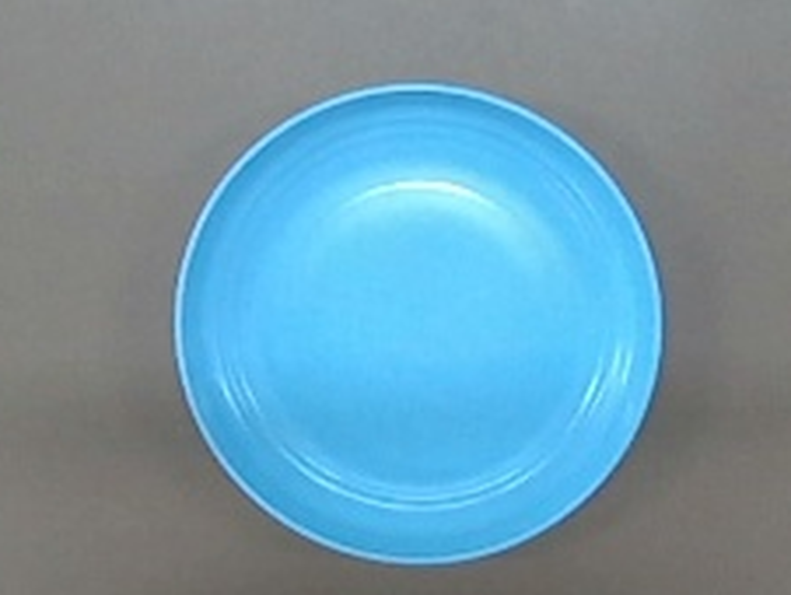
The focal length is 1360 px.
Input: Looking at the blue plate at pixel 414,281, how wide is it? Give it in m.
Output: 0.197 meters wide.
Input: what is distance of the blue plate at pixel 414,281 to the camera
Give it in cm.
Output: 56.8 centimeters or so.
